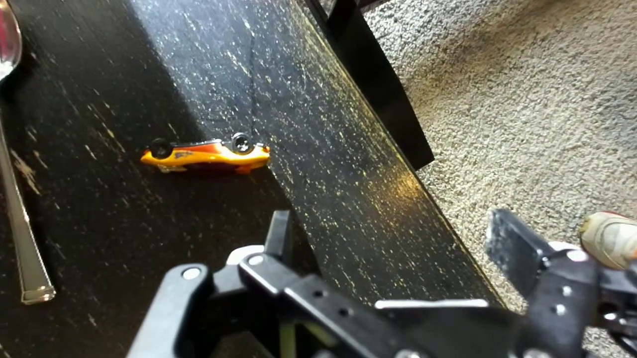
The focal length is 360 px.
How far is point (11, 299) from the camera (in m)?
0.211
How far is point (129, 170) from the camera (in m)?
0.227
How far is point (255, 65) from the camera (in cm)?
24.9
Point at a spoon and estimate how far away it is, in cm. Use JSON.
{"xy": [22, 233], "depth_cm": 21.1}
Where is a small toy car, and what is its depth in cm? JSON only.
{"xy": [207, 155], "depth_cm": 20.9}
